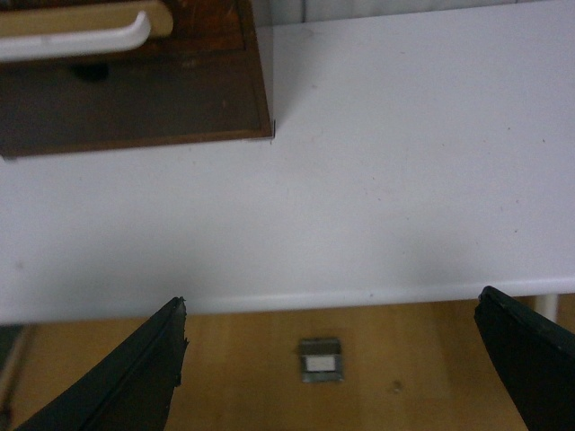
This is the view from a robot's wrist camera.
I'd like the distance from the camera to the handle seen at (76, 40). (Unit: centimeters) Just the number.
29.3
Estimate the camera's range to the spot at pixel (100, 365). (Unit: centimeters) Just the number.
7.3
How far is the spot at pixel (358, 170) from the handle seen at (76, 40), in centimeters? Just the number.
28.5
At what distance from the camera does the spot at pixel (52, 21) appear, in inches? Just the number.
11.4
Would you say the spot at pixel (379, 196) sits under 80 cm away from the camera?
Yes
